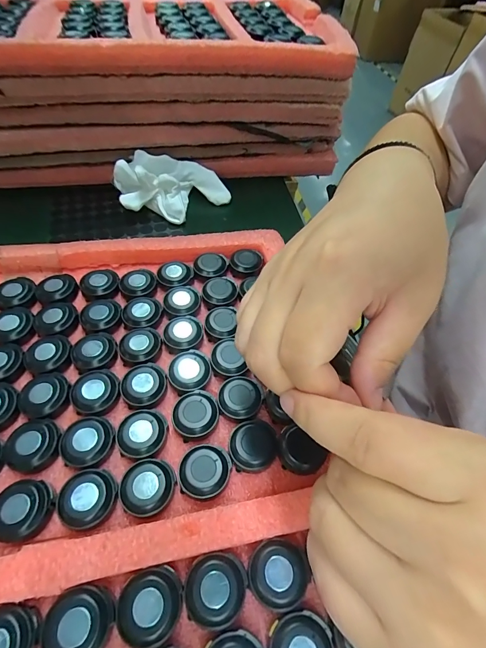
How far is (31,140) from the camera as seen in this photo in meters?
0.329

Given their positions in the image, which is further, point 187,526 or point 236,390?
point 236,390

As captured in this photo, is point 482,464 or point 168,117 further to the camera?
point 168,117

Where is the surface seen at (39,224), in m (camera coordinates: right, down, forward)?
(-0.259, -0.126, 0.433)

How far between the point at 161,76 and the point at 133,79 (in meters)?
0.025

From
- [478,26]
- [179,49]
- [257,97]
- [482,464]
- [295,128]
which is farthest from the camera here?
[478,26]

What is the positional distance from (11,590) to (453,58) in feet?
7.714

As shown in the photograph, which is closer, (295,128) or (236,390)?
(236,390)

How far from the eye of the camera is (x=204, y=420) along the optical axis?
0.704ft

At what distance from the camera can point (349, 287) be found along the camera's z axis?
129mm

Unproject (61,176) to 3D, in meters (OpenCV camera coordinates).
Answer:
(-0.202, -0.164, 0.378)

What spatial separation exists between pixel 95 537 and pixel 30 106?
34.8 cm

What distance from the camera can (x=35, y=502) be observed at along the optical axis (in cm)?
18.3

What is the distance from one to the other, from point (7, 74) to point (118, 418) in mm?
290

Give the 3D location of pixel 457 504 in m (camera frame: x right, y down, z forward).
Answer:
(0.057, 0.048, 0.091)

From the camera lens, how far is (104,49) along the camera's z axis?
27.5 cm

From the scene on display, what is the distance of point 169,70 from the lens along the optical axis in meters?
0.301

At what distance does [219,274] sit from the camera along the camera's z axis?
29.2 centimetres

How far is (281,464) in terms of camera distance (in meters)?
0.212

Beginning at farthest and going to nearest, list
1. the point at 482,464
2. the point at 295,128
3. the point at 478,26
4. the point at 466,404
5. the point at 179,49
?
the point at 478,26
the point at 295,128
the point at 179,49
the point at 466,404
the point at 482,464

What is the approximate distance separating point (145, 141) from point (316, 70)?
0.182 m

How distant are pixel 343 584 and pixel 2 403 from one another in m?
0.214

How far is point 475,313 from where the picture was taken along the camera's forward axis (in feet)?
0.658
